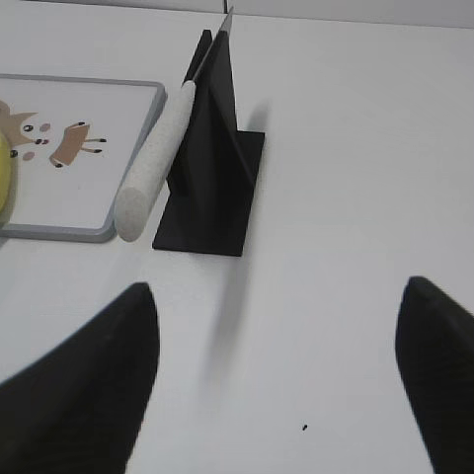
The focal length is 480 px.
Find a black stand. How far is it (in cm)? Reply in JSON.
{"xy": [209, 197], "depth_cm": 41.2}
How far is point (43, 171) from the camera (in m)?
0.470
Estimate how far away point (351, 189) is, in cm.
46.4
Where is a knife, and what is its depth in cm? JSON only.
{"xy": [156, 163], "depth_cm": 28.5}
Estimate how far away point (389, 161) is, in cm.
48.6
